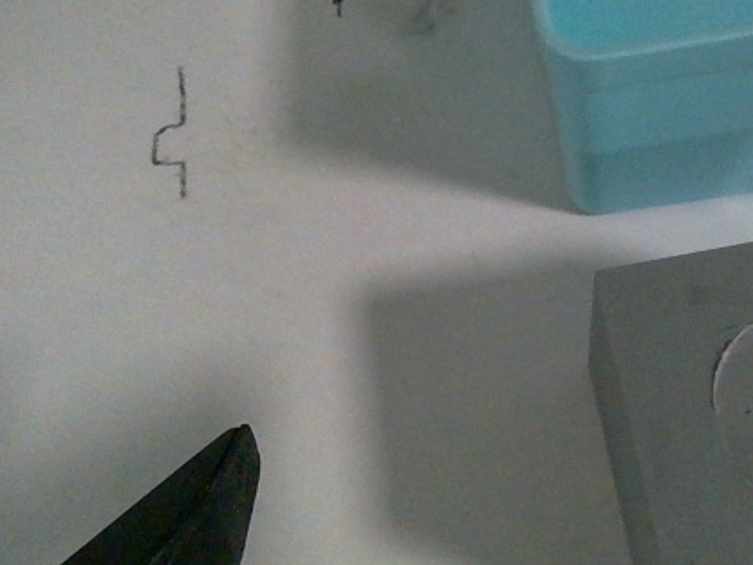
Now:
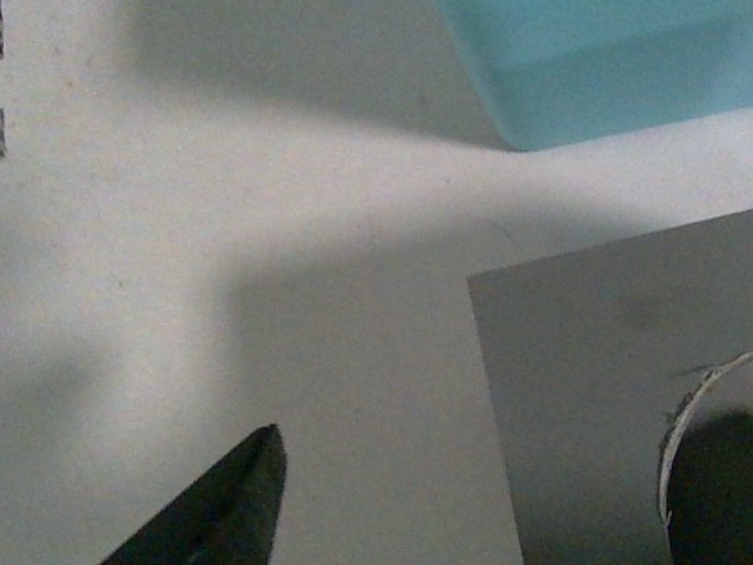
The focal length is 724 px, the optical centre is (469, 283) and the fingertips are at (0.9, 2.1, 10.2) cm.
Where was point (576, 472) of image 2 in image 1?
[662, 381]
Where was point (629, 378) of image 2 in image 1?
[693, 330]
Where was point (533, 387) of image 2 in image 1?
[634, 333]
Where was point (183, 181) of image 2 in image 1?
[327, 222]
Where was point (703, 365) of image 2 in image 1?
[736, 325]
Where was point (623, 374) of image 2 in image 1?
[689, 328]
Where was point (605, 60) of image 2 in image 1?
[661, 153]
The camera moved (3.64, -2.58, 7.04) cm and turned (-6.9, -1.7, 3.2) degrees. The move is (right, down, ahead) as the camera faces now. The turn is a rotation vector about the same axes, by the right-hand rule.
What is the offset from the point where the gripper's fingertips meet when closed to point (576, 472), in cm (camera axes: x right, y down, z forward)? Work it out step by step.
Same point in image 1: (662, 381)
Lens distortion: small
Without the rotation = (662, 381) rotated by (6.9, 1.7, -3.2) degrees = (686, 282)
Shift in y = 282 - 472 = -190 px
Pixels from centre = 282 - 283 = -1 px
Depth = (focal length * move down - pixels from centre * move ahead) / shift = (724 * (-2.58) - (-1) * 7.04) / (-190) = (-1867.92 - (-7.04)) / (-190) = -1860.88 / (-190) = 9.8 cm
Right of the camera = (x - centre x) * depth / focal length = (576 - 469) * 9.8 / 724 = 1.4 cm
Down from the camera = (y - centre y) * depth / focal length = (472 - 283) * 9.8 / 724 = 2.6 cm
From the fingertips = (right, down, depth) - fingertips = (1.4, 2.6, 9.8) - (0.9, 2.1, 10.2) = (0.5, 0.5, -0.4) cm
Would closing now pinch that exact spot? yes
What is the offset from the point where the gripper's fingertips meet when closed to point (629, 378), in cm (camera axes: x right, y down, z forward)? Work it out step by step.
Same point in image 1: (693, 330)
Lens distortion: small
Without the rotation = (693, 330) rotated by (6.9, 1.7, -3.2) degrees = (717, 229)
Shift in y = 229 - 378 = -149 px
Pixels from centre = 229 - 283 = -54 px
Depth = (focal length * move down - pixels from centre * move ahead) / shift = (724 * (-2.58) - (-54) * 7.04) / (-149) = (-1867.92 - (-380.16)) / (-149) = -1487.76 / (-149) = 10.0 cm
Right of the camera = (x - centre x) * depth / focal length = (629 - 469) * 10.0 / 724 = 2.2 cm
Down from the camera = (y - centre y) * depth / focal length = (378 - 283) * 10.0 / 724 = 1.3 cm
From the fingertips = (right, down, depth) - fingertips = (2.2, 1.3, 10.0) - (0.9, 2.1, 10.2) = (1.3, -0.8, -0.2) cm
Would closing now pinch that exact spot? yes
